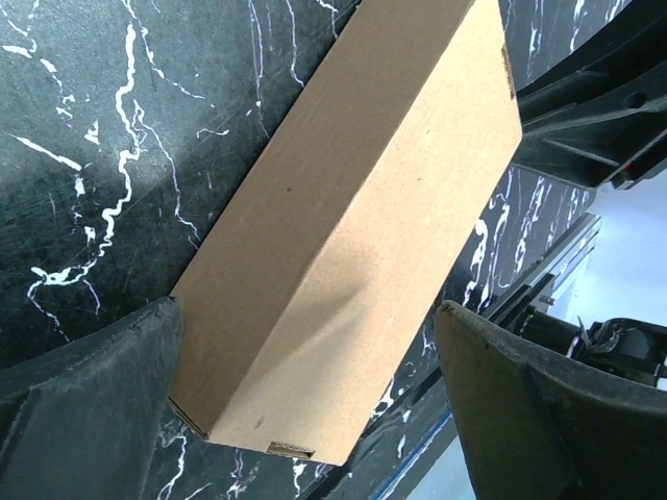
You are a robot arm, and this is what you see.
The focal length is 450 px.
Looking at this photo, what's the depth of pixel (429,97)?
A: 0.33 m
B: 0.23 m
C: 0.15 m
D: 0.10 m
Answer: C: 0.15 m
From where this photo was taken, how far away is pixel (123,164)?
A: 0.13 m
B: 0.06 m
C: 0.29 m
D: 0.03 m
Answer: A: 0.13 m
For this image, determine the depth of pixel (45,107).
A: 0.97 m
B: 0.47 m
C: 0.11 m
D: 0.23 m
Answer: C: 0.11 m
What's the range from the camera to pixel (665,121)?
A: 0.35 m
B: 0.24 m
Answer: B: 0.24 m
